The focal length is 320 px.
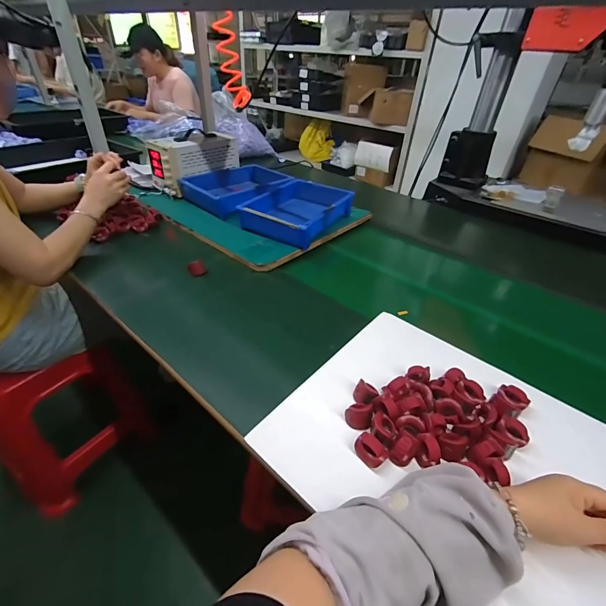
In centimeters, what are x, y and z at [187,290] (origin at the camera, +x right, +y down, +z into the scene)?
(-24.0, -2.5, 66.4)

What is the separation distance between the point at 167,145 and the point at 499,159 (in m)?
2.18

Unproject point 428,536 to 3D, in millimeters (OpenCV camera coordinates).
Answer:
(115, 214, 293)

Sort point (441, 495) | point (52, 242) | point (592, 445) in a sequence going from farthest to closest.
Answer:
1. point (52, 242)
2. point (592, 445)
3. point (441, 495)

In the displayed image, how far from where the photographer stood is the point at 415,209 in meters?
1.34

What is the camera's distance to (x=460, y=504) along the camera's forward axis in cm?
31.7

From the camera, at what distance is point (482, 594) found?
0.955 ft

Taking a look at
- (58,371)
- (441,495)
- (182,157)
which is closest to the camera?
(441,495)

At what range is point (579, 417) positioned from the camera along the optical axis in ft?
1.54

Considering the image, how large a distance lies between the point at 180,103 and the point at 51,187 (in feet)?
4.51

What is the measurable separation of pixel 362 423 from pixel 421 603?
0.19 meters

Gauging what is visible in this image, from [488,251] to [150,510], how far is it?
1393 mm

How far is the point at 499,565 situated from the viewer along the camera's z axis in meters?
0.30

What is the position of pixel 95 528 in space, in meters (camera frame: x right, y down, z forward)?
(-0.549, 0.597, 0.848)

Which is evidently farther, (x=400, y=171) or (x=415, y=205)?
(x=400, y=171)

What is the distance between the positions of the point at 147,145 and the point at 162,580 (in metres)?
1.25

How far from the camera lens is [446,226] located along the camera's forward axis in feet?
4.17

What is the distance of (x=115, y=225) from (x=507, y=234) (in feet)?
3.92

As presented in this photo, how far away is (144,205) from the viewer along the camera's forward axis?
936 millimetres

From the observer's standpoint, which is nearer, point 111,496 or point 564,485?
point 564,485

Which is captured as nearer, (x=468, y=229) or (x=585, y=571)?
(x=585, y=571)

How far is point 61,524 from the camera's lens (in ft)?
2.66

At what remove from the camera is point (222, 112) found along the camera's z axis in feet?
4.82
